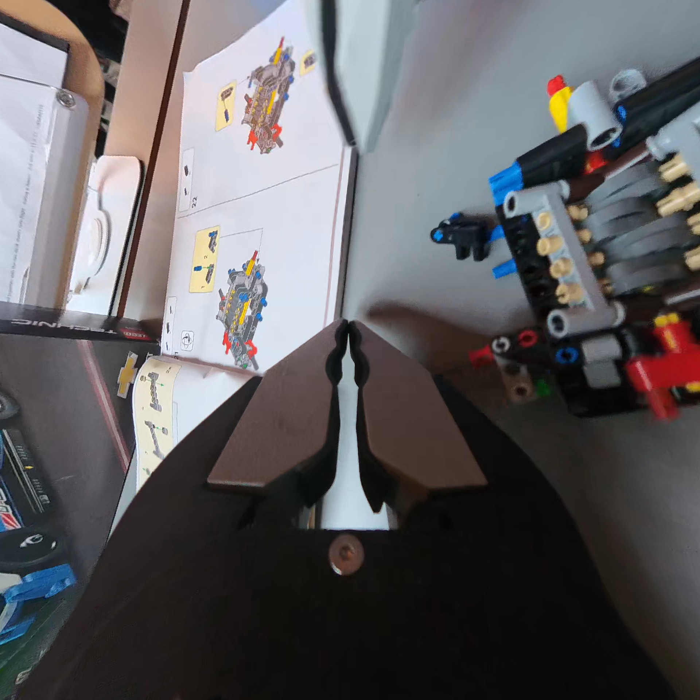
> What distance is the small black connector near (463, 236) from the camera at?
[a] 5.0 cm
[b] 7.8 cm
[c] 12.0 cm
c
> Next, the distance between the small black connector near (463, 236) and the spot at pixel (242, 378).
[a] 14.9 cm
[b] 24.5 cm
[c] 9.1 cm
a
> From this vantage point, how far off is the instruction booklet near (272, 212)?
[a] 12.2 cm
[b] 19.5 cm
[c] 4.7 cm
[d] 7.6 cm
b
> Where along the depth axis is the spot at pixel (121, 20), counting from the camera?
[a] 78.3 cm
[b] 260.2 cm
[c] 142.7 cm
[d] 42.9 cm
c
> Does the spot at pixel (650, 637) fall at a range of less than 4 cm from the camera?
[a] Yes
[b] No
b
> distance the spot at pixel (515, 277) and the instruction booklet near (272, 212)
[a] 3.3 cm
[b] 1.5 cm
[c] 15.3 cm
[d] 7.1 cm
c
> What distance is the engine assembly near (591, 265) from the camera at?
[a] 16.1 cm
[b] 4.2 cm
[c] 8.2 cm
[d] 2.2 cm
c
